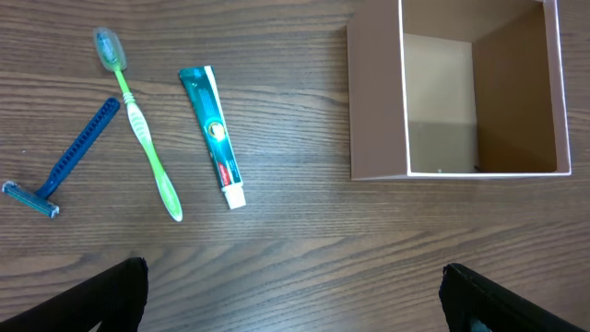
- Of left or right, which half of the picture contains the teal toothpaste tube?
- Left
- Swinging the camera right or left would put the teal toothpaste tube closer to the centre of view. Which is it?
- Left
